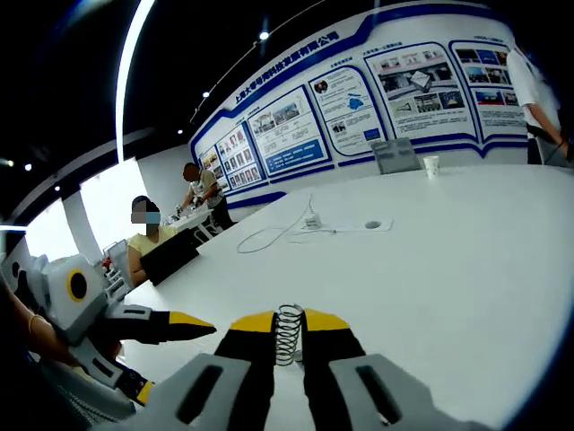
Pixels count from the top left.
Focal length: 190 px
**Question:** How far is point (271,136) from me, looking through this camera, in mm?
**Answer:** 2621 millimeters

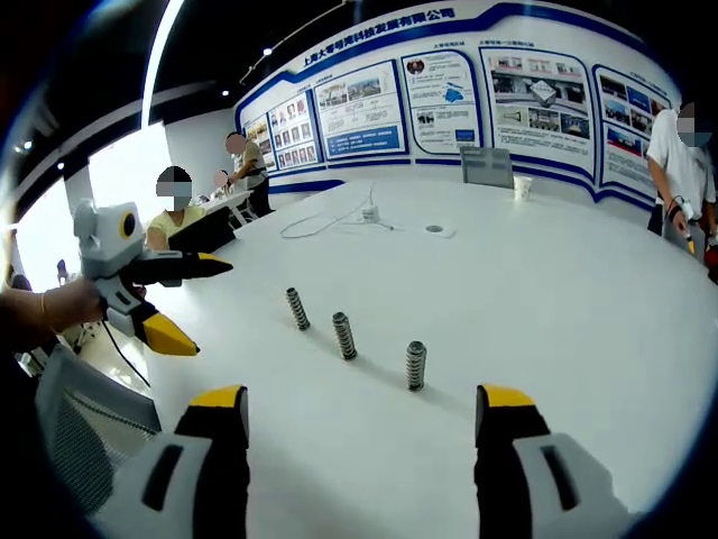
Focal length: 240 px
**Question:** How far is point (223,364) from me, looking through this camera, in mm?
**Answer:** 247 millimeters

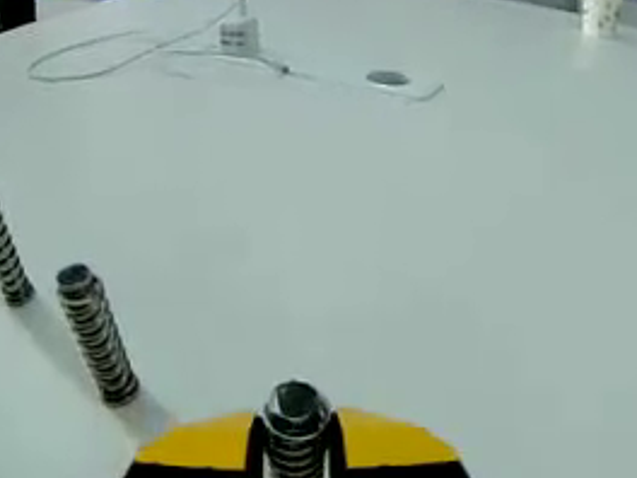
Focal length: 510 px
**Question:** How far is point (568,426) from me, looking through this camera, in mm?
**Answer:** 161 millimeters

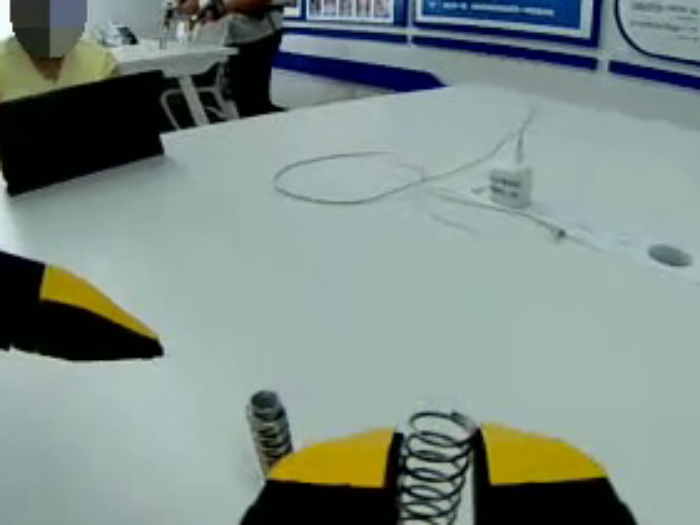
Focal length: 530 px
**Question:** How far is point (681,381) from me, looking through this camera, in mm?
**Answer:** 253 millimeters

